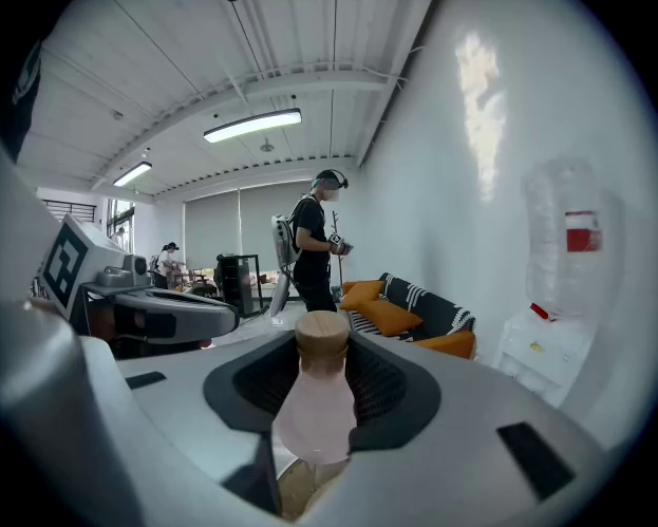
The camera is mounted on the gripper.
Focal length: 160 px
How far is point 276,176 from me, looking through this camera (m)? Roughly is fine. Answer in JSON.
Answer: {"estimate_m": 3.0}
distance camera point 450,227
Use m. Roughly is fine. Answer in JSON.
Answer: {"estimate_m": 1.0}
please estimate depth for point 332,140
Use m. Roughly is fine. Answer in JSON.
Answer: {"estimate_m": 2.3}
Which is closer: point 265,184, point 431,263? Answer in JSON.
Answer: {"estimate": "point 431,263"}
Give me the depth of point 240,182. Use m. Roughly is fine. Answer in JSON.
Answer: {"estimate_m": 2.9}
